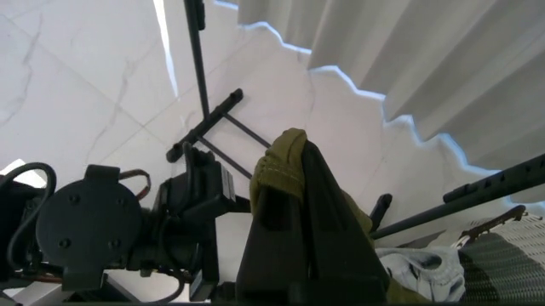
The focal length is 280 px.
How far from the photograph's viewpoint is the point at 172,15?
51.70 inches

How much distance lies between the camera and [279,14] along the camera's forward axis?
49.04 inches

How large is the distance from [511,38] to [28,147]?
5.163ft

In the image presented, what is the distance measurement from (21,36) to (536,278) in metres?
1.972

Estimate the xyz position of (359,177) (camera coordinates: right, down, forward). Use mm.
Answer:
(353, 94, 1089)

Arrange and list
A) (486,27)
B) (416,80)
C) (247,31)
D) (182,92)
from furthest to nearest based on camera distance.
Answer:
(247,31) > (182,92) > (416,80) > (486,27)

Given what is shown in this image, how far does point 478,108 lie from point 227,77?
972mm

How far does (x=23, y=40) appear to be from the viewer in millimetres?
1131

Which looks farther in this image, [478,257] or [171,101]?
[171,101]

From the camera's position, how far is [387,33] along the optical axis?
39.14 inches

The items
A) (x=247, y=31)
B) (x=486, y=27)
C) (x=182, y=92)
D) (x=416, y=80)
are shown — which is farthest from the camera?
(x=247, y=31)

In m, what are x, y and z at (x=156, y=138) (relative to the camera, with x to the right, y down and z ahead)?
(-0.431, -0.058, 1.037)

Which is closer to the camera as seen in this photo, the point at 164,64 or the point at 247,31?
the point at 164,64

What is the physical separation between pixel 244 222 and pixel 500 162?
1033mm

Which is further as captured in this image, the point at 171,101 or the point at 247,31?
the point at 247,31

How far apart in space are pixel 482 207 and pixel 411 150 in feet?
1.145

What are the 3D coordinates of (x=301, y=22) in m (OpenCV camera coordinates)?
(0.137, -0.574, 1.198)

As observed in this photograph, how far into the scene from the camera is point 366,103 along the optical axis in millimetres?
1244

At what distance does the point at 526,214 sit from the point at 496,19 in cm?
54.3

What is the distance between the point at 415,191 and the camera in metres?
1.092

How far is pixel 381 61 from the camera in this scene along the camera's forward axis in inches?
42.99

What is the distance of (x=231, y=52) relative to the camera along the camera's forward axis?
127.3 cm

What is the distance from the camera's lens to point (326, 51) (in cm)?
119.9
